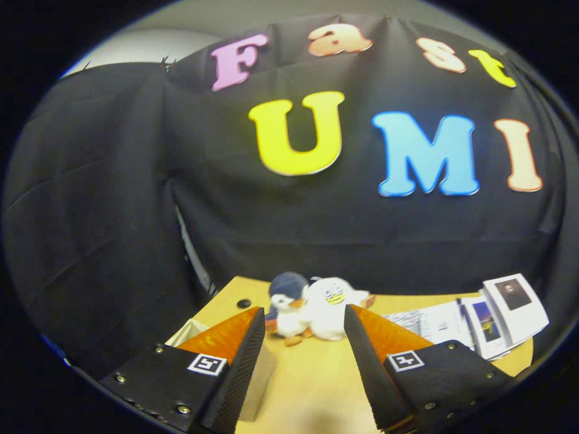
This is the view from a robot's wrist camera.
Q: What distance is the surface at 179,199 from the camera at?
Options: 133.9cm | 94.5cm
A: 94.5cm
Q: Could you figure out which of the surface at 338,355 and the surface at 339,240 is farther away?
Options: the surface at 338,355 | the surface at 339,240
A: the surface at 339,240
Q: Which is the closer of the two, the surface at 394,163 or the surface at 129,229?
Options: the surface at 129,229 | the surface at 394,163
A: the surface at 394,163
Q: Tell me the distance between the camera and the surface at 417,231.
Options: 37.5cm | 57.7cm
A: 57.7cm
